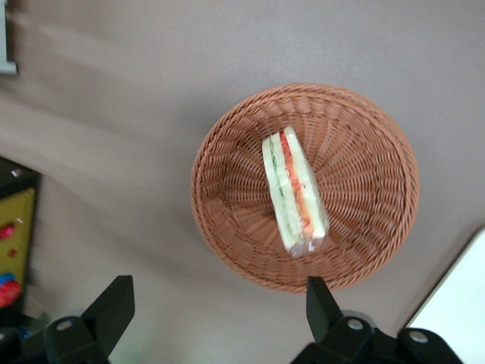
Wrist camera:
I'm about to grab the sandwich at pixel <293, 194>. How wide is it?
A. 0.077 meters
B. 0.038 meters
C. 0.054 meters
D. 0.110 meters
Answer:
C.
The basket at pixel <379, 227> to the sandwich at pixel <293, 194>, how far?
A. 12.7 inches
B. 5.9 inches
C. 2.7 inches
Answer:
B.
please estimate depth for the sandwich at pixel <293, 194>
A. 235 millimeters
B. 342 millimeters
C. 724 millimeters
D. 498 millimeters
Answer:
B.
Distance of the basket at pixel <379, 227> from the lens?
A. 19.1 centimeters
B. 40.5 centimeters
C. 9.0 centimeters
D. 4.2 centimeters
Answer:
B.
